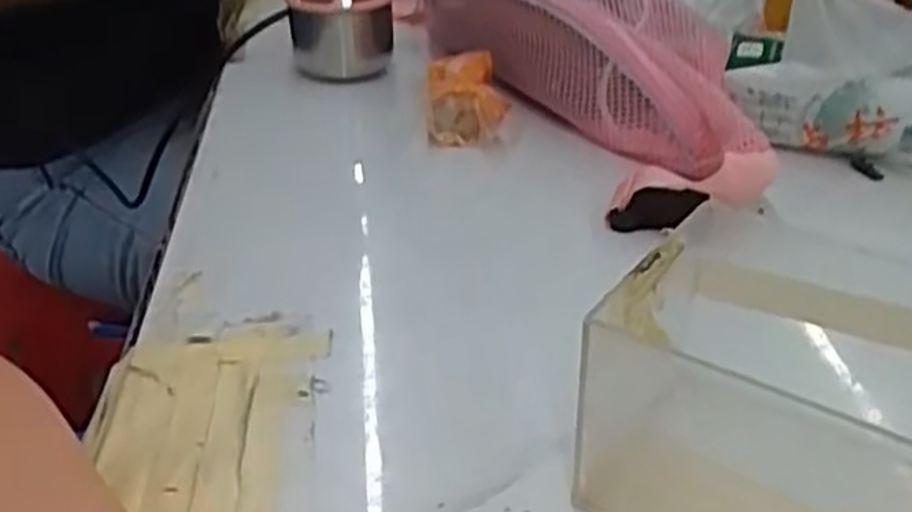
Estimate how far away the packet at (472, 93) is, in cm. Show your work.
Opposite edges: (468, 51), (468, 146)
Real span ≈ 5.4 cm
Apparent span = 146 - 51 = 95 px
Focal length ≈ 970 px
Distance = focal length × real span / apparent span = 970 × 5.4 / 95 = 55.1 cm
